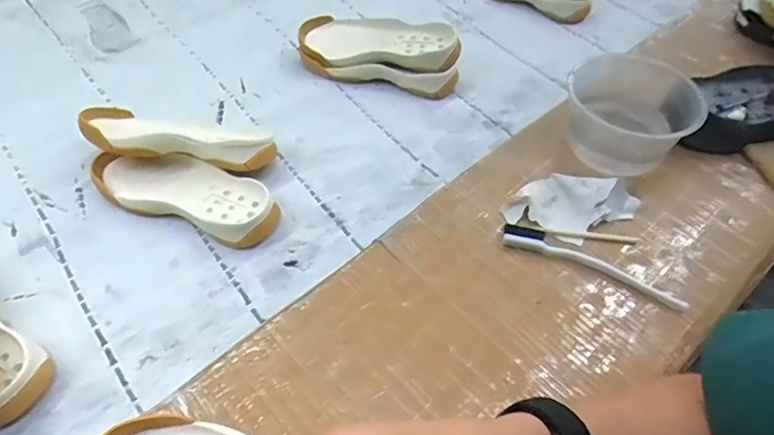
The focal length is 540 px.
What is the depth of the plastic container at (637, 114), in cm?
58.6
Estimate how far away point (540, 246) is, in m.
0.50
